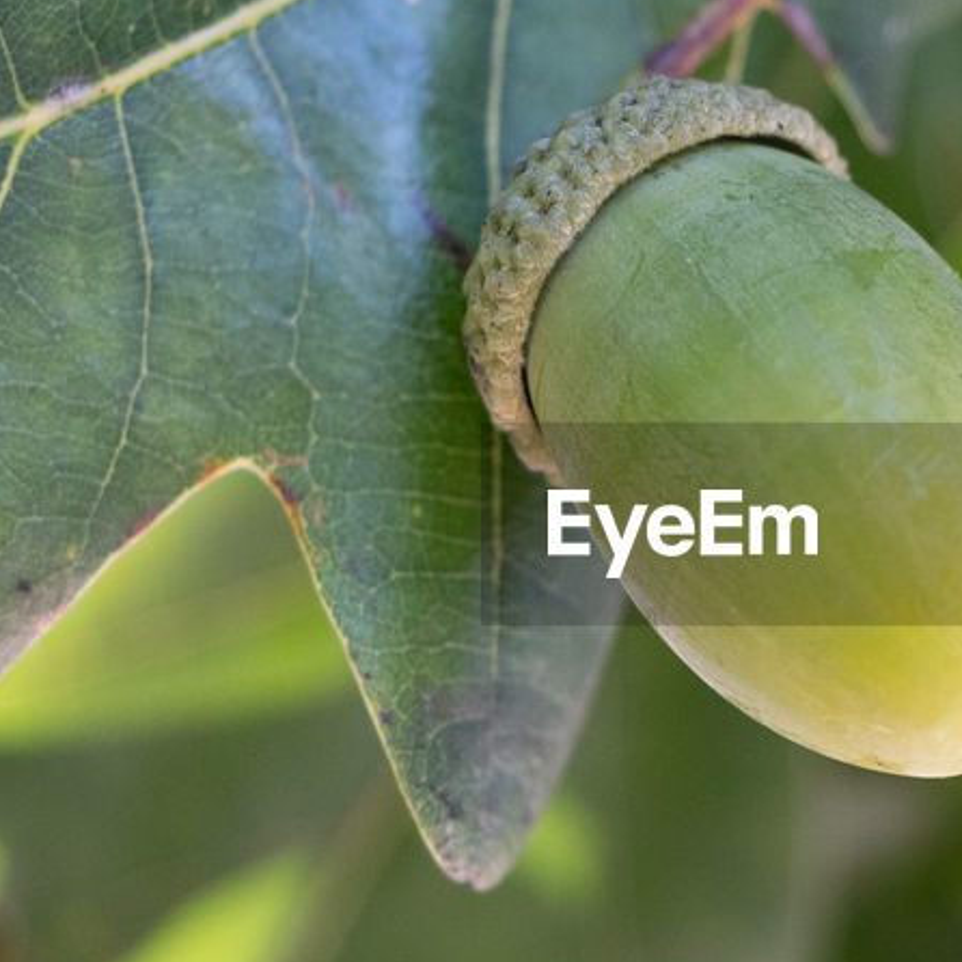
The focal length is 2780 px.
**Question:** Estimate the camera's range to the acorn @ (779, 430). [cm] No need to be exact. Tell me briefly.
**Answer:** 9cm from the camera.

**Question:** Give the depth of the acorn cap relative to the camera. [cm] No need to be exact. Answer in a sentence.
**Answer:** I'd say 10cm.

